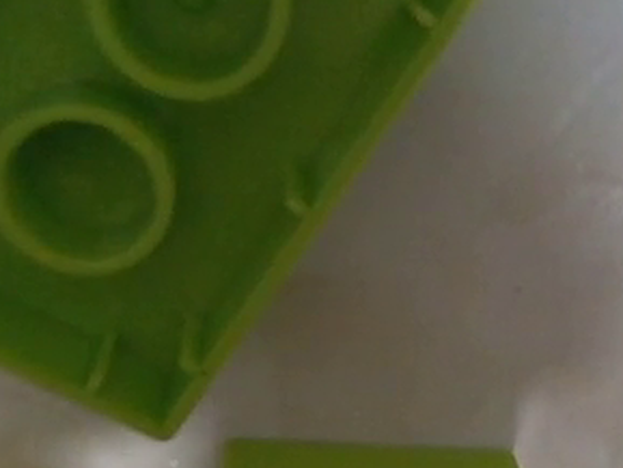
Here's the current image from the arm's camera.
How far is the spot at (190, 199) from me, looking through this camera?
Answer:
Around 66 mm
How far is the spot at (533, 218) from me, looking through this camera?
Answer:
Around 79 mm
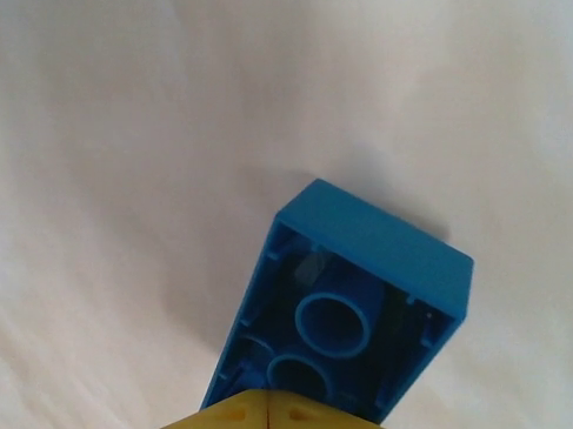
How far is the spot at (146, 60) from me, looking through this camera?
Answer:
Around 99 mm
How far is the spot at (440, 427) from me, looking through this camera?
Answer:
Around 104 mm
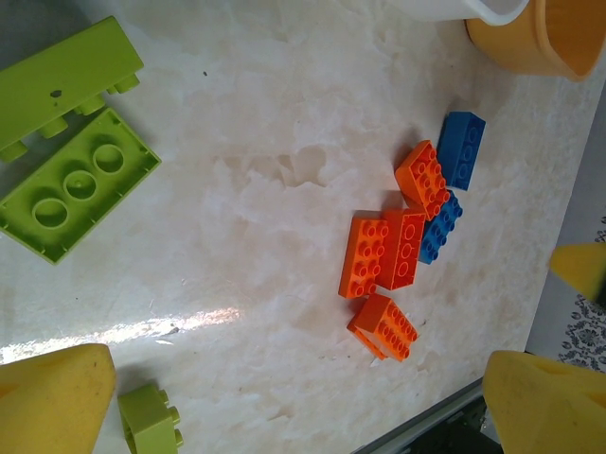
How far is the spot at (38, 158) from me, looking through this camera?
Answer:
Around 152 mm
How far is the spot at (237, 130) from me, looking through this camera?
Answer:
Around 207 mm
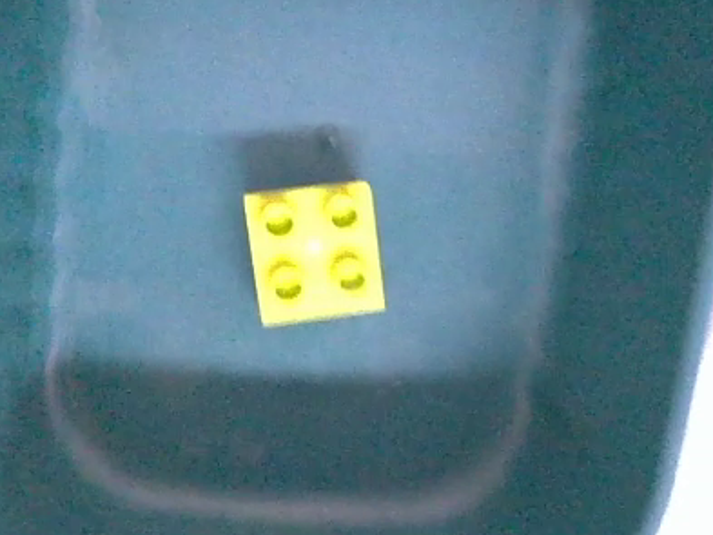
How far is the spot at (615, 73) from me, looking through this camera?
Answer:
Around 192 mm
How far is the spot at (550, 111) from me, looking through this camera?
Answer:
Around 203 mm
